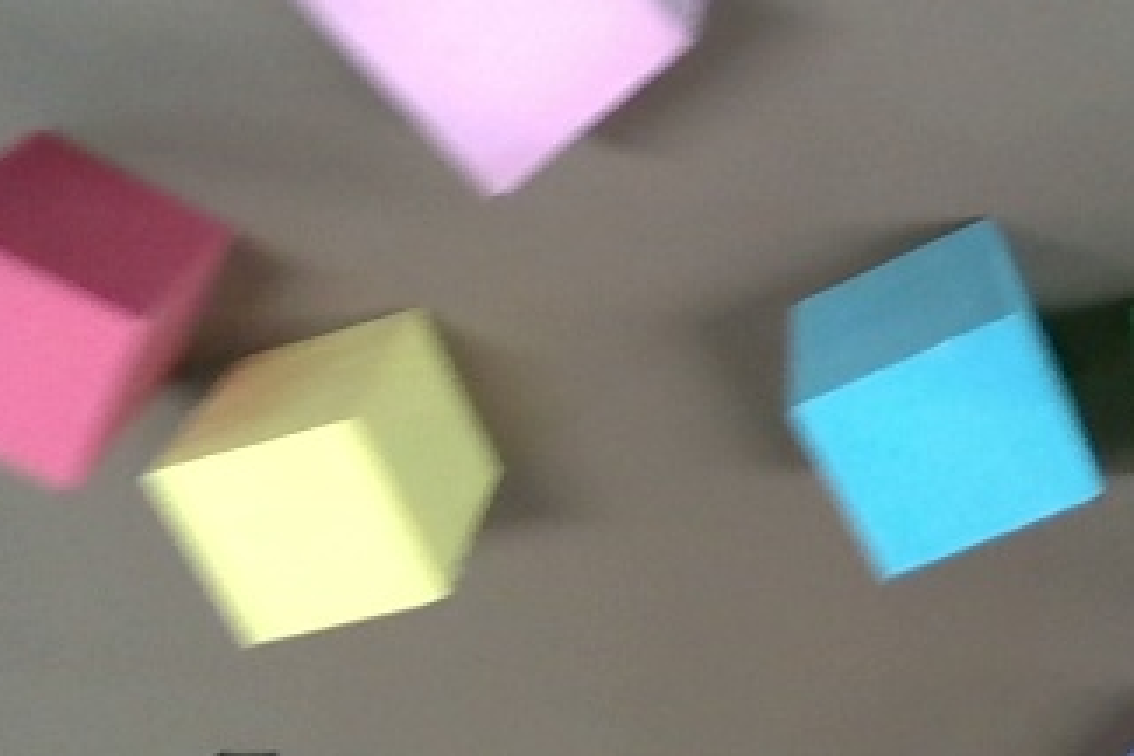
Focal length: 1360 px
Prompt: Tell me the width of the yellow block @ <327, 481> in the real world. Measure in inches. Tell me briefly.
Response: A grasp on the yellow block @ <327, 481> requires a jaw opening of about 3.4 in.

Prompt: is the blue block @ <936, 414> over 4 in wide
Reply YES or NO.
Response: NO

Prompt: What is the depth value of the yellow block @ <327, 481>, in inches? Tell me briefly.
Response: Relative to the camera, the yellow block @ <327, 481> sits at a depth of 13.9 in.

